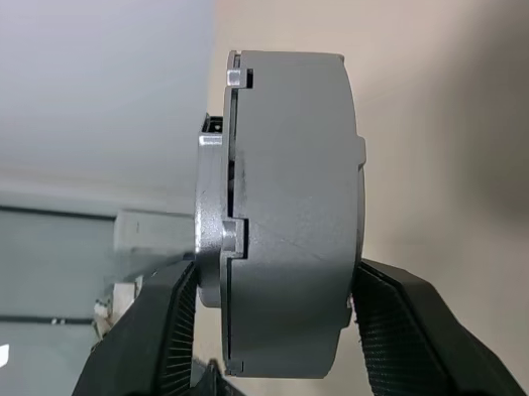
Prompt: How long do you think the wider flanged plate @ (x=279, y=206) is?
Response: Approx. 8.3 cm.

Prompt: Estimate the wider flanged plate @ (x=279, y=206)'s real width, not how big it looks in the image.
Response: Approx. 3.8 cm.

Prompt: How far into the scene is the wider flanged plate @ (x=279, y=206), counting from the camera?
Response: Approx. 8.6 cm.

